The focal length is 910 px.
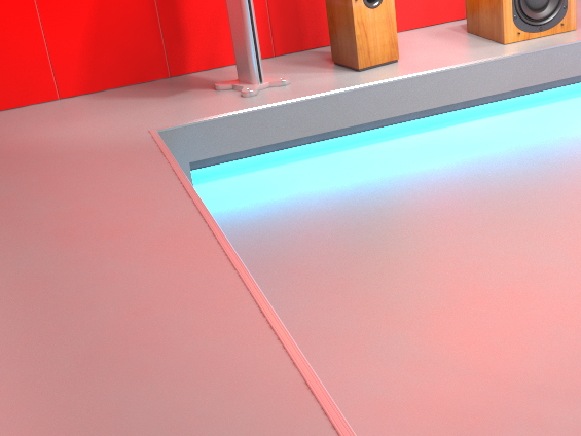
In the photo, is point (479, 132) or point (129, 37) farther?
point (129, 37)

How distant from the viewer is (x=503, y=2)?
3869mm

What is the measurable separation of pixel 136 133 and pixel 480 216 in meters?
1.33

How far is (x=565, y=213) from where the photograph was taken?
2.87 meters

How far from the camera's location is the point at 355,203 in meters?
3.18

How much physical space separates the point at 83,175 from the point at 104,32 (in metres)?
1.18

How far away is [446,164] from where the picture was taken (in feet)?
11.2

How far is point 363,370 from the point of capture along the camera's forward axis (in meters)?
2.21

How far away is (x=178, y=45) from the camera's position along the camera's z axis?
13.6ft

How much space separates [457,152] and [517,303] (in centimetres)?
121

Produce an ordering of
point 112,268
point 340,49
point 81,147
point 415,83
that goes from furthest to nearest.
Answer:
point 340,49 → point 415,83 → point 81,147 → point 112,268

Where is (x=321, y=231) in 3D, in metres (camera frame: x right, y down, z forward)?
(0.10, 0.05, 3.00)

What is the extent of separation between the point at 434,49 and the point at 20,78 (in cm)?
181

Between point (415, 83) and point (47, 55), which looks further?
point (47, 55)

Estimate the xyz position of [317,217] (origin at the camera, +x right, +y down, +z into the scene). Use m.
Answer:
(0.09, 0.00, 3.11)

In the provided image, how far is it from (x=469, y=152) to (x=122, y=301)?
177 cm

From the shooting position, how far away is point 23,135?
3.61 metres

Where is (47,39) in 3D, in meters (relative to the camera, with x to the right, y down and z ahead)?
(-1.04, -0.77, 3.97)

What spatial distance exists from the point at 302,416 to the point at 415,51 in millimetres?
2679

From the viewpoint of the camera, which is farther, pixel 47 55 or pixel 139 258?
pixel 47 55

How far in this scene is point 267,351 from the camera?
187 centimetres

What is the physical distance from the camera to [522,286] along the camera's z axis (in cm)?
248

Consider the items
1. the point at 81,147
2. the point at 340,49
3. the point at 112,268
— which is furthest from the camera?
the point at 340,49
